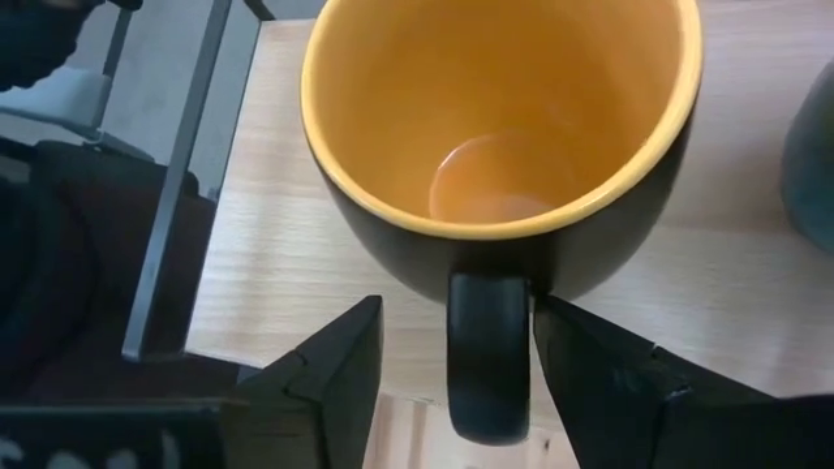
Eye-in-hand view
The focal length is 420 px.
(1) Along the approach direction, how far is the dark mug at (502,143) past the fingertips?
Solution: About 6.3 cm.
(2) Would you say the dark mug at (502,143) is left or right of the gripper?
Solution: Right.
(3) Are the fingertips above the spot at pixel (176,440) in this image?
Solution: Yes.
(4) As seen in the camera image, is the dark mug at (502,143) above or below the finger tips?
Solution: Above.
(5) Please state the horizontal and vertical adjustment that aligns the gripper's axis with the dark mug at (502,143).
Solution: 2.1 cm to the right and 3.2 cm up.
